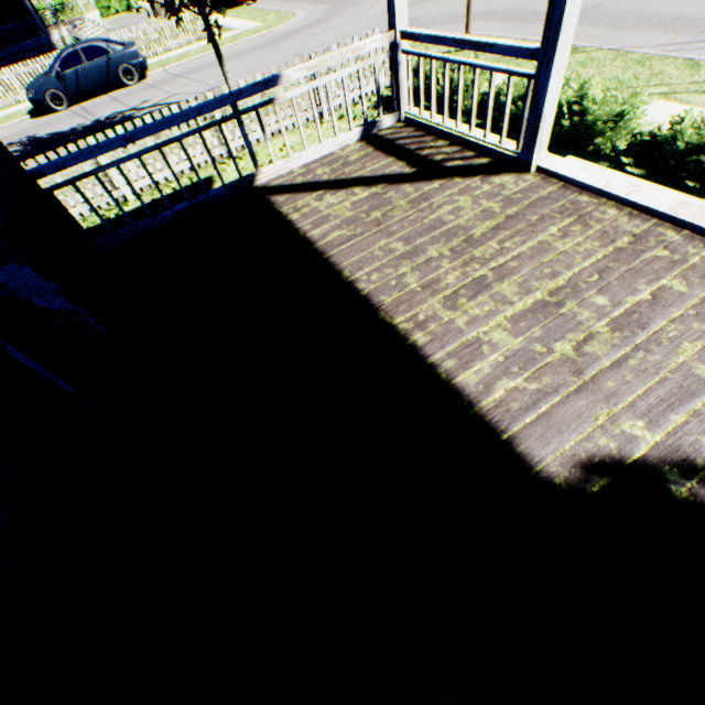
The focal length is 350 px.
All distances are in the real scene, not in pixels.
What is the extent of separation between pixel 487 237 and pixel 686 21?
11.0 meters

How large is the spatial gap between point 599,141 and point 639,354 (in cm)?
437

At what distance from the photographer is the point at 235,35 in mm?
17656

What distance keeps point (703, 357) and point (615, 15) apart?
1295 centimetres

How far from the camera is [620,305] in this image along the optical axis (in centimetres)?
271

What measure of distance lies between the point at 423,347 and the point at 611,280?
165 centimetres

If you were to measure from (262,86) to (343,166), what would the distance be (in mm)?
1333

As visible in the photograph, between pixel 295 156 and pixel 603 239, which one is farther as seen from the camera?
pixel 295 156

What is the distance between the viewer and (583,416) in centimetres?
225

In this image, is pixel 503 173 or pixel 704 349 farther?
pixel 503 173

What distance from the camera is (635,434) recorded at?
213 centimetres

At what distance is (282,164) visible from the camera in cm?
507

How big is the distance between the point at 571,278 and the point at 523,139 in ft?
6.46

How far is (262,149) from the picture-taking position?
27.6 feet

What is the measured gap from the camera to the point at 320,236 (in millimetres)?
4004

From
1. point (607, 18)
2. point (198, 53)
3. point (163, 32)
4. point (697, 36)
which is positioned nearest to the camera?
point (697, 36)

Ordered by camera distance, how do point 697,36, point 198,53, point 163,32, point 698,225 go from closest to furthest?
point 698,225 → point 697,36 → point 198,53 → point 163,32

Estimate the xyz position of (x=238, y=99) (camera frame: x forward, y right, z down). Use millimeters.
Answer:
(4332, -1401, -3107)

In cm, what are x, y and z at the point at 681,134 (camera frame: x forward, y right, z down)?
(450, 419, -277)

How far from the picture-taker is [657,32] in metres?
8.53

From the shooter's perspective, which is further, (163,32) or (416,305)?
(163,32)

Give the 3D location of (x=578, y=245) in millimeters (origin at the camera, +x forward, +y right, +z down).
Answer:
(3193, 2051, -973)

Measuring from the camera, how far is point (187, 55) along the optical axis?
16.7 meters
